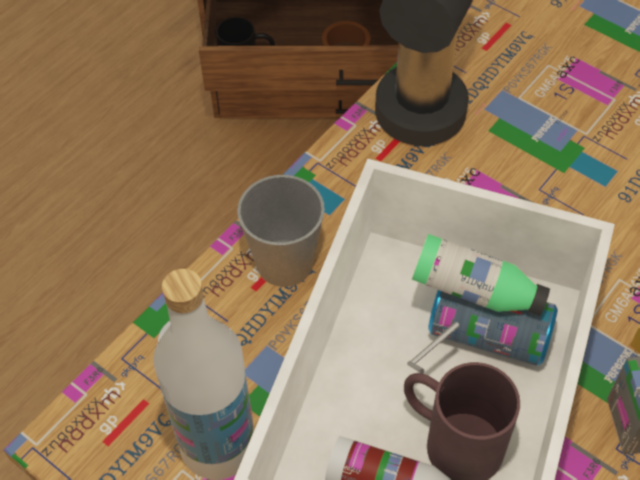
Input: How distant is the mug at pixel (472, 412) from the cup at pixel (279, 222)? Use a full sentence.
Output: Measured in 3D, the distance from the cup at pixel (279, 222) to the mug at pixel (472, 412) is 11.7 inches.
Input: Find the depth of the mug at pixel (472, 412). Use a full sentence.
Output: The estimated depth of the mug at pixel (472, 412) from the camera is 41.4 inches.
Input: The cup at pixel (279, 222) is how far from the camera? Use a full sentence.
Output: The camera depth at the cup at pixel (279, 222) is 45.8 inches.
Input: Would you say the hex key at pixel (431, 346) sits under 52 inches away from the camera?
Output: Yes.
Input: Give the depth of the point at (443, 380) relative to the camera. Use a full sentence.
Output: Relative to the camera, the point at (443, 380) sits at a depth of 37.8 inches.
